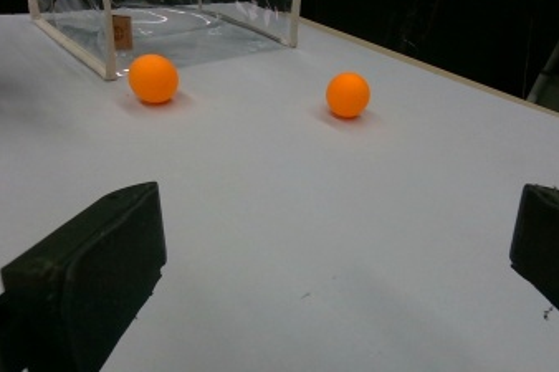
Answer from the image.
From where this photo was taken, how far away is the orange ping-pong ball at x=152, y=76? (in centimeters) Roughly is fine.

29 cm

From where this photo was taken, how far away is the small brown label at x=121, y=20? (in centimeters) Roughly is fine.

32 cm

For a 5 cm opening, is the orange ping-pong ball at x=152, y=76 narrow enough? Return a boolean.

true

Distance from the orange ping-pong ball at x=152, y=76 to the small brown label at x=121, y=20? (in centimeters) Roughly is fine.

8 cm

